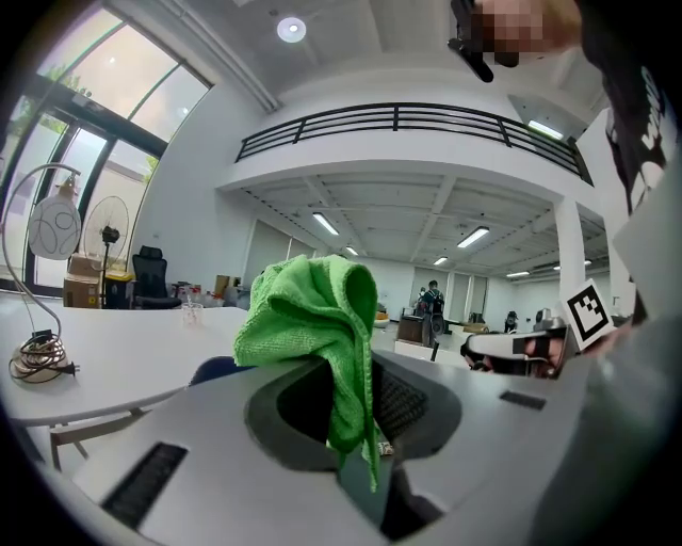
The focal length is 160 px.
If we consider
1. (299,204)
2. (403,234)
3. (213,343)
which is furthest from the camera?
(403,234)

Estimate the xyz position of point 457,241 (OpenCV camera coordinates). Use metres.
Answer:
(3.016, -0.824, 3.744)

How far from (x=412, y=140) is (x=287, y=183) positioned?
2.20 m

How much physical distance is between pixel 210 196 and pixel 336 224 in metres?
3.01

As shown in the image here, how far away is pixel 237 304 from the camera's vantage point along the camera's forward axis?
8.882 feet

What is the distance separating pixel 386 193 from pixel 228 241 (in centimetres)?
325.5

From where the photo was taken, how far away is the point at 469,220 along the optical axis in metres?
2.27

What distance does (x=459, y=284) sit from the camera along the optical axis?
4949 mm

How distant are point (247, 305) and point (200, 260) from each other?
1.27 meters

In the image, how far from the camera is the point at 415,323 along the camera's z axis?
3946mm

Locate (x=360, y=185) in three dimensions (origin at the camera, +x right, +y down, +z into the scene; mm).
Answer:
(264, -1406, 2398)

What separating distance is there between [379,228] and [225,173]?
12.290 ft

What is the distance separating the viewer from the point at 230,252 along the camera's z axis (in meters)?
3.05

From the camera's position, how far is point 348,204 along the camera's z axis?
10.170ft

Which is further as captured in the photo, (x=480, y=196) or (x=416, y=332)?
(x=416, y=332)

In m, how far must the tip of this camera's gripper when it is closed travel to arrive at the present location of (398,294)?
5.51

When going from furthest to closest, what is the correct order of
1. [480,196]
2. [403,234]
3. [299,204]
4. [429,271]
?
[429,271]
[403,234]
[299,204]
[480,196]

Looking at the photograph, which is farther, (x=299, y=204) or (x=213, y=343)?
(x=299, y=204)

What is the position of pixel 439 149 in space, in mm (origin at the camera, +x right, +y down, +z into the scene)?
(984, -1270, 1285)

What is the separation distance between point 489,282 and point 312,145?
21.790ft

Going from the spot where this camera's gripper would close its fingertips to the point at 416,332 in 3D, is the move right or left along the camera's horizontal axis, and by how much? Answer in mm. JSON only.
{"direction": "right", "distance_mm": 1892}

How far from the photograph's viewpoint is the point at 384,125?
5.560ft

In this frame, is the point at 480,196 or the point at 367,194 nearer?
the point at 480,196

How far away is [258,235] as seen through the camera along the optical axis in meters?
3.73

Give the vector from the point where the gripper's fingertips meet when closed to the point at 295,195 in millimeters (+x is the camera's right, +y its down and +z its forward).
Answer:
(-1003, -1631, 2943)

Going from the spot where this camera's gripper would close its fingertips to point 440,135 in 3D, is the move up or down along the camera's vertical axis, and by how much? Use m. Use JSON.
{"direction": "up", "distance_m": 1.538}

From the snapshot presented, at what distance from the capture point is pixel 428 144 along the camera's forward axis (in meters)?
1.32
